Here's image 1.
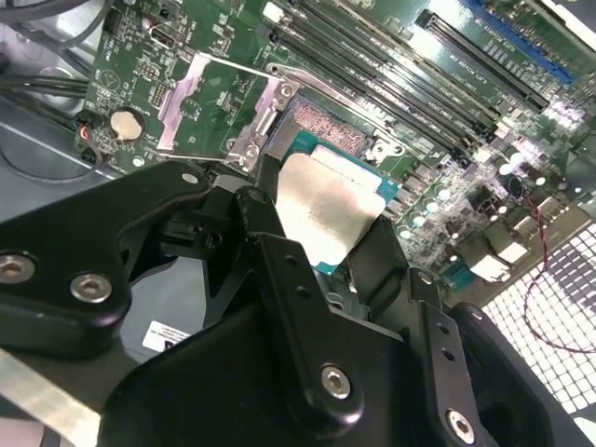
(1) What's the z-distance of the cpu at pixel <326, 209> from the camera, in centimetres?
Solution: 14.4 cm
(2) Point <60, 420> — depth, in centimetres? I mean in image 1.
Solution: 5.4 cm
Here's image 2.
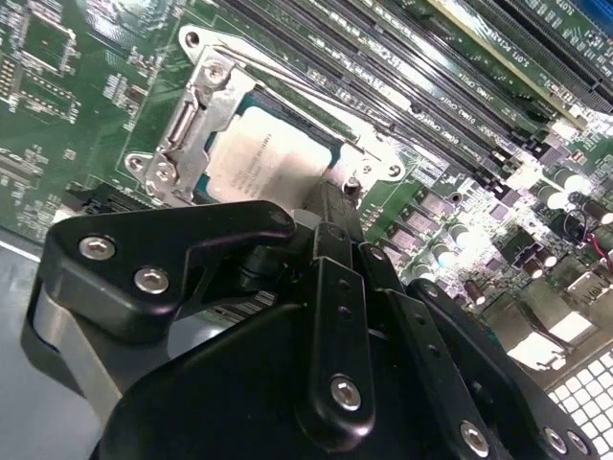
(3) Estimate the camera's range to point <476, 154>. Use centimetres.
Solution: 15.8 cm
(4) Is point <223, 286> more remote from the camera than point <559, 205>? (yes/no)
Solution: no
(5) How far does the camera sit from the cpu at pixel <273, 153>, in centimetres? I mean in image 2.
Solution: 15.1 cm
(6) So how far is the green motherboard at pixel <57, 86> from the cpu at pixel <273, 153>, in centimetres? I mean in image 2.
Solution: 8.8 cm
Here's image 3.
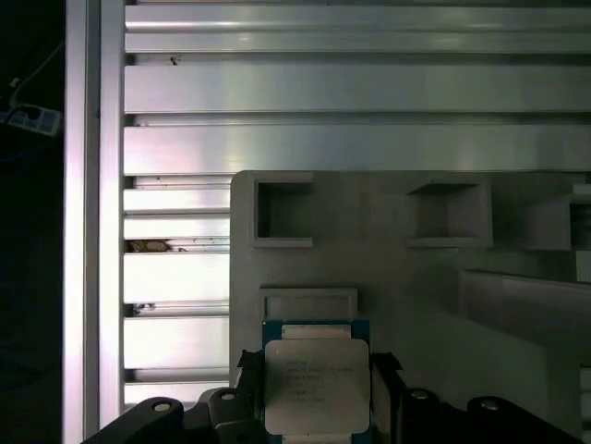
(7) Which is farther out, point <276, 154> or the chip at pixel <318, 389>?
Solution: point <276, 154>
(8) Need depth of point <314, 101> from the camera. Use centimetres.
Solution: 23.5 cm
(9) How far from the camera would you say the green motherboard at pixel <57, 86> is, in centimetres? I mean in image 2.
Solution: 14.6 cm
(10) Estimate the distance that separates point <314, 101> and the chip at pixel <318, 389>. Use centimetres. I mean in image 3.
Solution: 17.1 cm
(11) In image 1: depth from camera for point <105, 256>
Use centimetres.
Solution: 6.7 cm
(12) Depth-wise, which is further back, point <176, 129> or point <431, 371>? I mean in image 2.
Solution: point <176, 129>
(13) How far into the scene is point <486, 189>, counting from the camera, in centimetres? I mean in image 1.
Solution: 25.6 cm
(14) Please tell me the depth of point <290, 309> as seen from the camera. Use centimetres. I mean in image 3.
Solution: 21.1 cm
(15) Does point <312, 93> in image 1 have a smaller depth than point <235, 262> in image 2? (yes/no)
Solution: no
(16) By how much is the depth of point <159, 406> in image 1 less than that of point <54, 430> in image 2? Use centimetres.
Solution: 19.7 cm
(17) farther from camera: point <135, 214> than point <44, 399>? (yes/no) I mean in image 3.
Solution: no
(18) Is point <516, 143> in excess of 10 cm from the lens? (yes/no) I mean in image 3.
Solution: yes
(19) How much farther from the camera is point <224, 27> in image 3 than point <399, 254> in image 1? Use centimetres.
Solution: 10.7 cm
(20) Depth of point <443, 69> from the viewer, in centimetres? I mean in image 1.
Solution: 21.4 cm
